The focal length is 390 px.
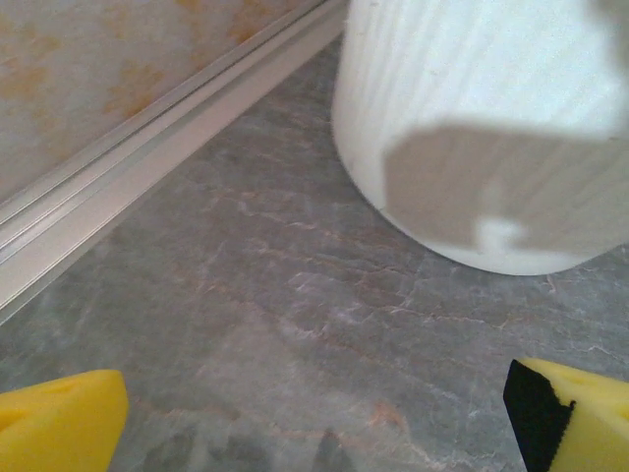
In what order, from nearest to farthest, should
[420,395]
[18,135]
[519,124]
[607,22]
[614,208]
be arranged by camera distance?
[607,22] < [519,124] < [614,208] < [420,395] < [18,135]

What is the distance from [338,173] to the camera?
257mm

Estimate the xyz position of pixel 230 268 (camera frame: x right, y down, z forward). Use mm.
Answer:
(-43, 17, 211)

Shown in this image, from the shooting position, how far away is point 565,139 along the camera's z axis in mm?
140

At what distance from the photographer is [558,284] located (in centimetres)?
23.9

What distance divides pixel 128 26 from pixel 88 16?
3.0cm

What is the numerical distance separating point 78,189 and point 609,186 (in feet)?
0.901

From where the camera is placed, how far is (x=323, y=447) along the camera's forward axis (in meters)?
0.173

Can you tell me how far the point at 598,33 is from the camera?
0.365 feet

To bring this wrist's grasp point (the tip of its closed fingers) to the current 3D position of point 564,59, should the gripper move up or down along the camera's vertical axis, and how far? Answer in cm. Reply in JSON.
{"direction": "up", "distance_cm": 9.0}

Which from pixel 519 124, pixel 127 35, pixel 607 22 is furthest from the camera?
pixel 127 35

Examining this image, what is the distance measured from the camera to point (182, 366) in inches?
7.16

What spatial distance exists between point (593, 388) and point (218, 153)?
0.742 ft

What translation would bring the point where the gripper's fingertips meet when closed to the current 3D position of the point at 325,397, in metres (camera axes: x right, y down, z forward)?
(0.006, 0.042, 0.091)

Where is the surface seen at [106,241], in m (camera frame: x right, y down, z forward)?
(-0.110, 0.002, 0.208)

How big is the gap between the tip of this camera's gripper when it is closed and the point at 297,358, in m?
0.102

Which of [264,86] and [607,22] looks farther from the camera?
[264,86]

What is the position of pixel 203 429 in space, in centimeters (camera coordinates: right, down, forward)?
(-4.7, 8.5, 17.0)

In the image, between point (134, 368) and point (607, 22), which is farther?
point (134, 368)

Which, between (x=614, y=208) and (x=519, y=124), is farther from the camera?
(x=614, y=208)

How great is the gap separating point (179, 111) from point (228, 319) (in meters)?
0.163

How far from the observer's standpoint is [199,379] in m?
0.180

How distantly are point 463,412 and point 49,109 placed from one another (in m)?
0.305

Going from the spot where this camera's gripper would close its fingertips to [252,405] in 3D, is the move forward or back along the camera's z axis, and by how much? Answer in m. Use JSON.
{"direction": "forward", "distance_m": 0.084}

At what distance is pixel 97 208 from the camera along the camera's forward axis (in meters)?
0.221

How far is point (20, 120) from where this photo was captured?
0.237m

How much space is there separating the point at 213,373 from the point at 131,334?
0.044m
